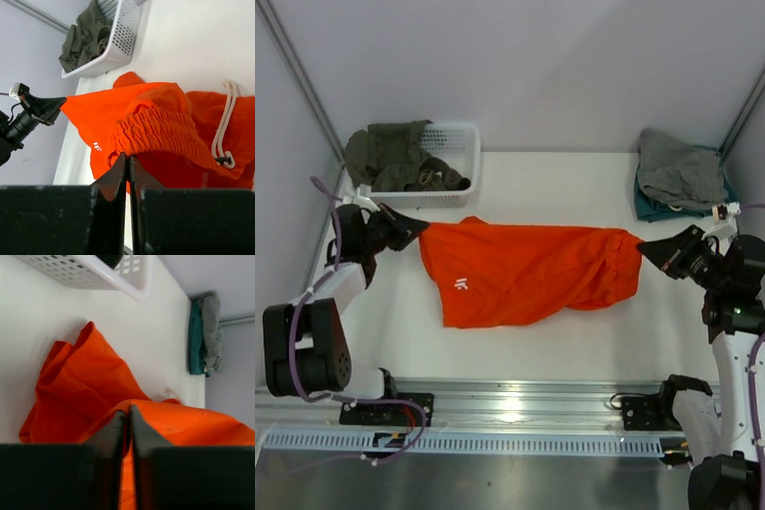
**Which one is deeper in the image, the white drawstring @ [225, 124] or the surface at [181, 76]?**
surface at [181, 76]

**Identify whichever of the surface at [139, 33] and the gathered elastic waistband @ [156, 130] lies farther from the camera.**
surface at [139, 33]

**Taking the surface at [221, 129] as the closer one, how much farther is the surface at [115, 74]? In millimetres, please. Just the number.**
364

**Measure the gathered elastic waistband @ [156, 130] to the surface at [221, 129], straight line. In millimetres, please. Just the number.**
209

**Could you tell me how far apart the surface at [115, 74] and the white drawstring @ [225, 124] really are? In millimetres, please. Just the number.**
453

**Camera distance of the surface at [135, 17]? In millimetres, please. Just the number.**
641

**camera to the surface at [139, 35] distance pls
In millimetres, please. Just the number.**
641

